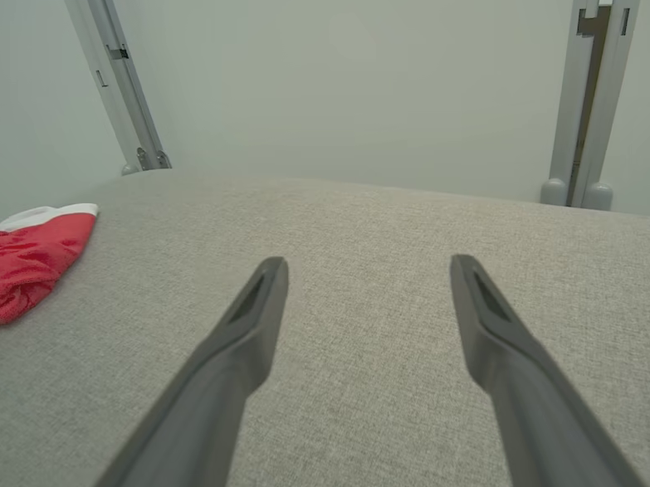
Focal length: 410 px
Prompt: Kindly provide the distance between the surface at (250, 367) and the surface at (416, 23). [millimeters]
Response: 730 millimeters

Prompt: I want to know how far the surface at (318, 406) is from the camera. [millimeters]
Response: 212 millimeters

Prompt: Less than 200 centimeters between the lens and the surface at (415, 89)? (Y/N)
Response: Y

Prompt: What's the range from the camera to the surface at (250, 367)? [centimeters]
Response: 8.3 centimeters

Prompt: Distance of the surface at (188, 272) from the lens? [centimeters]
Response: 33.6 centimeters

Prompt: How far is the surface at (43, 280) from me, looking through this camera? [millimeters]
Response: 332 millimeters

